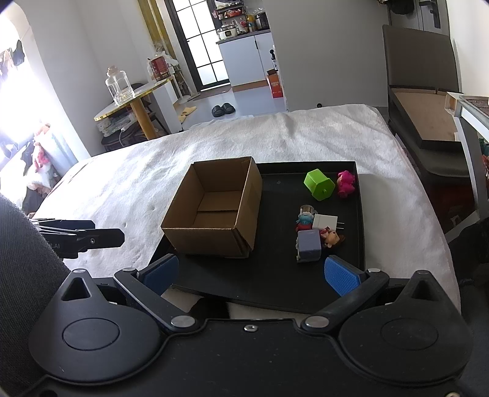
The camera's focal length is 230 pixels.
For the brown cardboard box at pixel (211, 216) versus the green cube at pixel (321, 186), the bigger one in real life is the brown cardboard box.
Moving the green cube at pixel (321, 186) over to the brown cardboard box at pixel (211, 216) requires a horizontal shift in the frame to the left.
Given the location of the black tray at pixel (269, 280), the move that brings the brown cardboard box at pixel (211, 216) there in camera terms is 113mm right, 95mm down and 124mm back.
